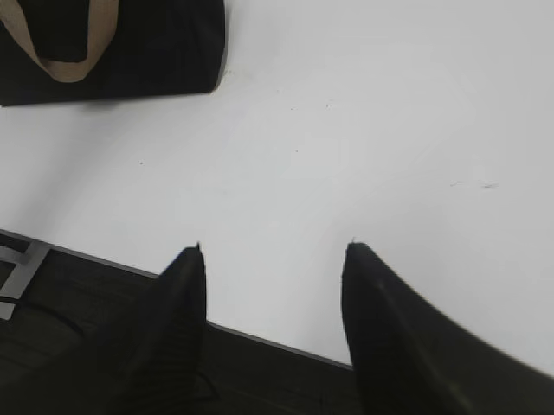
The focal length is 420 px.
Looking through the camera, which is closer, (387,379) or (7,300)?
(387,379)

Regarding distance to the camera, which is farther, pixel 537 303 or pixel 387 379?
pixel 537 303

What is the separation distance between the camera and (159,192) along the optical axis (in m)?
0.39

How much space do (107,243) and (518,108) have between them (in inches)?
15.70

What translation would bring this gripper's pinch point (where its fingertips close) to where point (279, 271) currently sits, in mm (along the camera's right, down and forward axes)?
(1, 40, 223)

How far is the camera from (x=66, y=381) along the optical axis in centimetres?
6.1

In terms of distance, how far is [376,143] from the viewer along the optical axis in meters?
0.40

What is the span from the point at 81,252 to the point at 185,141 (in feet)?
0.45

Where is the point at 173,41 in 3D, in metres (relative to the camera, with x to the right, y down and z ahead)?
(-0.099, -0.141, 0.400)

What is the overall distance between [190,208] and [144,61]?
0.15 metres

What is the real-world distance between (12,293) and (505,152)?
1.29m

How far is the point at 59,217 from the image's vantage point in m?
0.39

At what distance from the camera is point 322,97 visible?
436mm

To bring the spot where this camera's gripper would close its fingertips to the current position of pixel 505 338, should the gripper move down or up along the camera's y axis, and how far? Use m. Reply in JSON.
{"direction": "down", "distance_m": 0.080}

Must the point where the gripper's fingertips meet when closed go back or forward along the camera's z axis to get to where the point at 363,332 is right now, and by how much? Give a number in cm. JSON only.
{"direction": "back", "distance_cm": 2.1}

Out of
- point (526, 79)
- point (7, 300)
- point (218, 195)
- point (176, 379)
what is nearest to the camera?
point (176, 379)

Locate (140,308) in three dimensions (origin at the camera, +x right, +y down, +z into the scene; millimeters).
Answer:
(-28, 23, 85)

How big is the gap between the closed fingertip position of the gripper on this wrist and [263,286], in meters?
0.22

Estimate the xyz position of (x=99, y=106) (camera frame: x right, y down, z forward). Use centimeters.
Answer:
(-18.9, -9.0, 45.1)

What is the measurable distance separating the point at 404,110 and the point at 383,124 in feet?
0.09

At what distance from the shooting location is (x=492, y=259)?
1.106 feet

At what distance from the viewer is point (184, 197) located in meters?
0.39

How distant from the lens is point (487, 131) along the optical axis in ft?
1.31

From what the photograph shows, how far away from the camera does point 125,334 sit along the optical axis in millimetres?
76

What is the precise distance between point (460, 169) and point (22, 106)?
449 millimetres

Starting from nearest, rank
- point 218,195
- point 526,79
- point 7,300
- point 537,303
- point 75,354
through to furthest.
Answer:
point 75,354
point 537,303
point 218,195
point 526,79
point 7,300
